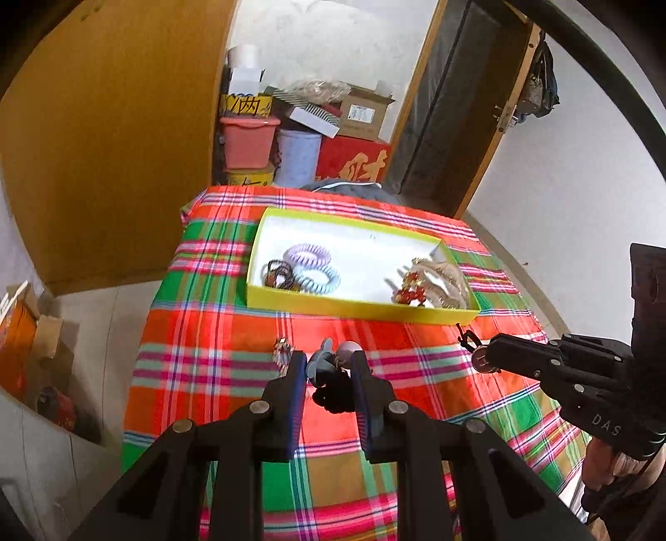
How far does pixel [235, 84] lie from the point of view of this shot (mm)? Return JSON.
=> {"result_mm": 632}
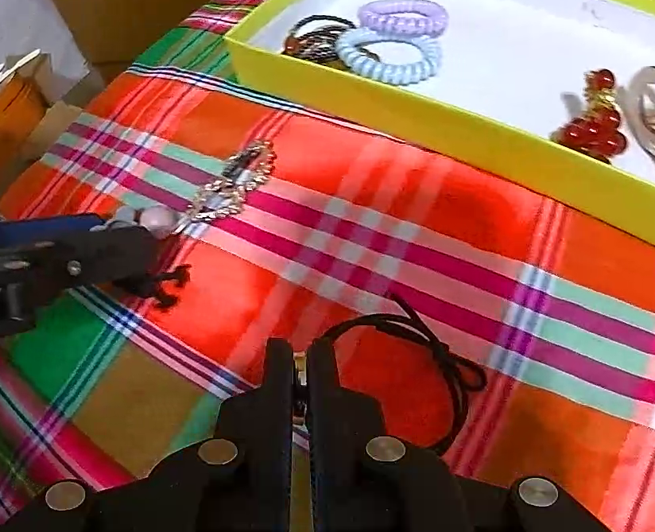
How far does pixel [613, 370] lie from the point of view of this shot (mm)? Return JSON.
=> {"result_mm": 147}
